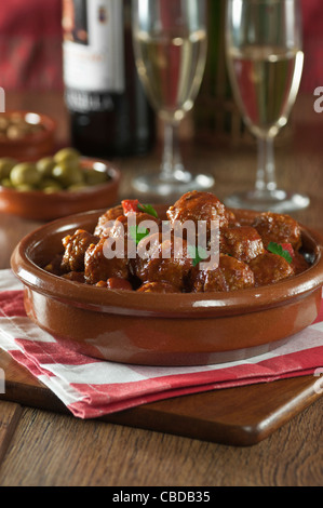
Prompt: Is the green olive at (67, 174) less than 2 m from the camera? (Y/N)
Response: Y.

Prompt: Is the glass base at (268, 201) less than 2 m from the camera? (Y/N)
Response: Y.

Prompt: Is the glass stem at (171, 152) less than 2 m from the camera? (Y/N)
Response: Y.

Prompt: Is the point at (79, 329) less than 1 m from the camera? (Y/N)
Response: Y.

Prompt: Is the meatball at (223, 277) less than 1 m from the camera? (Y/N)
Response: Y.

